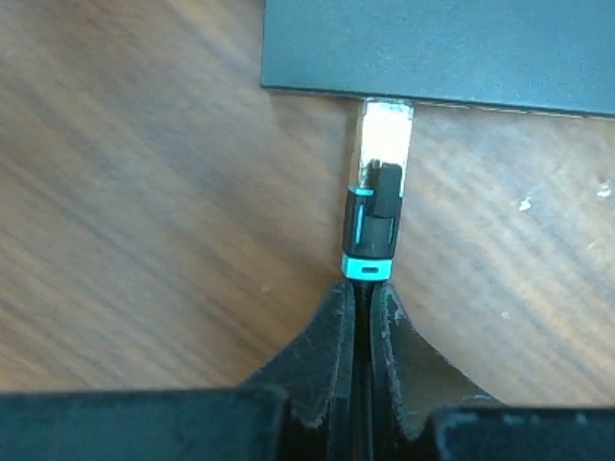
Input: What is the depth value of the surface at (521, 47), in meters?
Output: 0.13 meters.
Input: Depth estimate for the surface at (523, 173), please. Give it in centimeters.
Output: 15 centimeters.
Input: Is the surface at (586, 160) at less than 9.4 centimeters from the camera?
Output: No.
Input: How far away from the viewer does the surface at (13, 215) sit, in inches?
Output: 6 inches.
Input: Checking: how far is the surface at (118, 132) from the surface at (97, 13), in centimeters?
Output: 3 centimeters.
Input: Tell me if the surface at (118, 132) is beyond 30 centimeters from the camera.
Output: No.
